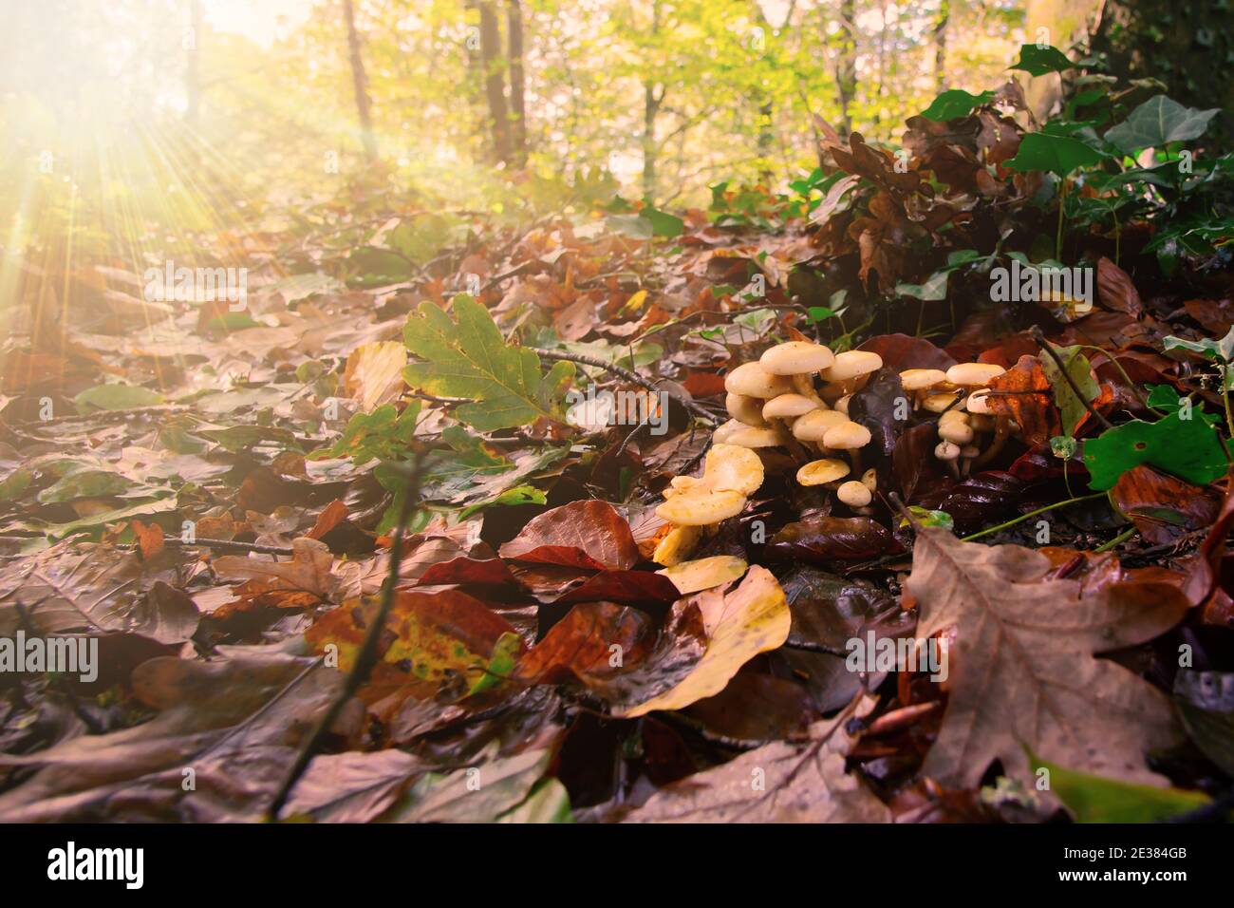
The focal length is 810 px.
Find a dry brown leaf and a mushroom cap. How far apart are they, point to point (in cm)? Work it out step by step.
Dry brown leaf: pixel (1037, 664), depth ≈ 20.5 cm
Mushroom cap: pixel (701, 506), depth ≈ 29.2 cm
Difference across the image ≈ 8.3 cm
Depth difference = 29.2 − 20.5 = 8.7 cm
Straight-line distance = √(difference across the image² + depth difference²) = √(8.3² + 8.7²) = 12.0 cm
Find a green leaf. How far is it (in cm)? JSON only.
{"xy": [481, 368], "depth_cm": 39.1}
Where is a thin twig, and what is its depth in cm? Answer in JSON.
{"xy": [366, 645], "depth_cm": 18.2}
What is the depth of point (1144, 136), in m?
0.437
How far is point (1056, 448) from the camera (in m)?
0.298
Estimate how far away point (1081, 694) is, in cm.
19.7
